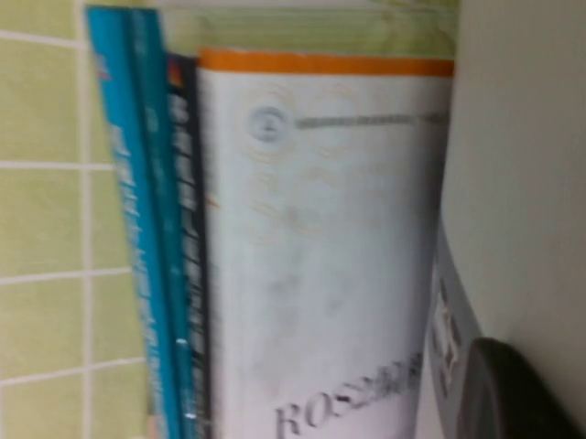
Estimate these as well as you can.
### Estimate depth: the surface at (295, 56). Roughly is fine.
That's 18 cm.

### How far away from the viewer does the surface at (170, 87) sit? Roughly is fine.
Its depth is about 19 cm.

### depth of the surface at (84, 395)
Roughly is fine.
Close to 27 cm.

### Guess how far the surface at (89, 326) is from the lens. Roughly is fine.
Depth: 26 cm.

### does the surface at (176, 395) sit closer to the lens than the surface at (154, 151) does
nope

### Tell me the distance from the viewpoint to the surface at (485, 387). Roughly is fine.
10 cm.

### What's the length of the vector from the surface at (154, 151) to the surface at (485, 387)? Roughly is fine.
The distance is about 14 cm.

